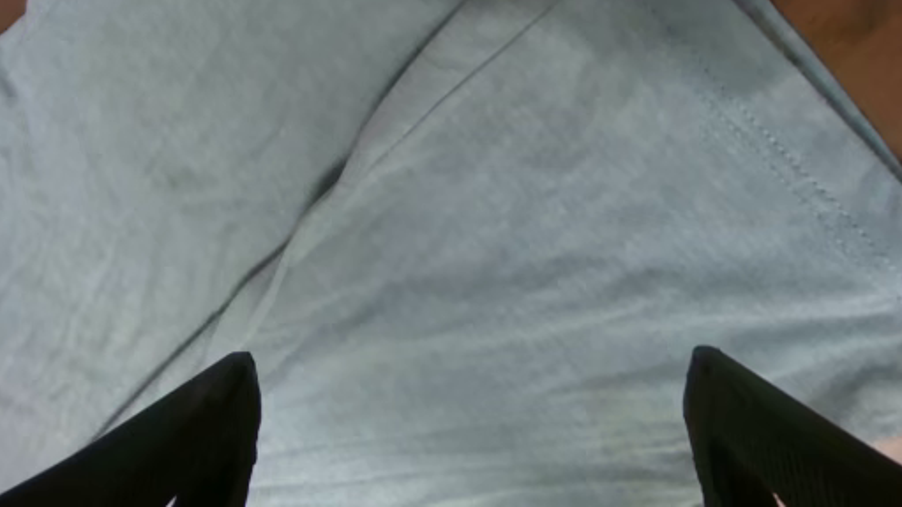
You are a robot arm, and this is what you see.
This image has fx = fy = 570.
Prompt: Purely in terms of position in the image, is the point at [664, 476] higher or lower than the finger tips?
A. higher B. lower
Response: B.

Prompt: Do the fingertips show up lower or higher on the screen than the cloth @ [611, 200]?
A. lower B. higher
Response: A.

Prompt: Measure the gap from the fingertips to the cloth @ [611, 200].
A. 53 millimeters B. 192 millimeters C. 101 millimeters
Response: C.

